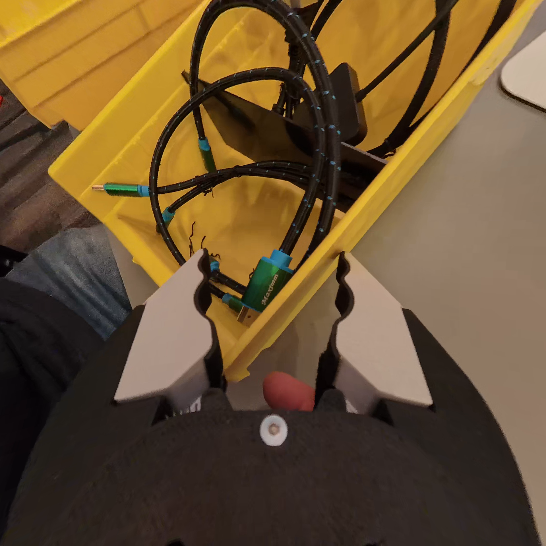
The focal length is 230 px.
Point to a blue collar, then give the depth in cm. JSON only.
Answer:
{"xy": [280, 258], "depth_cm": 12.8}

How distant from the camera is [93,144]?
172 mm

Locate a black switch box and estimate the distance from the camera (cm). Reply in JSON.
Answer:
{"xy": [347, 100], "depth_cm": 16.4}

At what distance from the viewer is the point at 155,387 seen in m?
0.061

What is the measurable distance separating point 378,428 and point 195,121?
0.743 ft

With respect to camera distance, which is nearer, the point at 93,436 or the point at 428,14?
the point at 93,436

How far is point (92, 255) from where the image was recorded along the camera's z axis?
1.007ft

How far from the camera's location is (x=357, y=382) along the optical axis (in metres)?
0.066

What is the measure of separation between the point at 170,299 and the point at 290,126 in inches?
5.18

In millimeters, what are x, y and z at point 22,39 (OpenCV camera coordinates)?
(-215, -199, 196)

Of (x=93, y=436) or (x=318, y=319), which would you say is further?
(x=318, y=319)

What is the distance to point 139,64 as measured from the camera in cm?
25.9

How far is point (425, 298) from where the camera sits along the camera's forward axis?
173 mm

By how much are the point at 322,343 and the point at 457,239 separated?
13.3 cm

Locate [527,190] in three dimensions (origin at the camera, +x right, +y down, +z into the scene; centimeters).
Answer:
(19.5, -6.4, 17.6)

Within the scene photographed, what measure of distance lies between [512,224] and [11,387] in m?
0.417

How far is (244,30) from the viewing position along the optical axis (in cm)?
19.6

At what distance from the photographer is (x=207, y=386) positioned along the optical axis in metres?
0.072

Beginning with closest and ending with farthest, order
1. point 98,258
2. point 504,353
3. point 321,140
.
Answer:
point 321,140 < point 504,353 < point 98,258
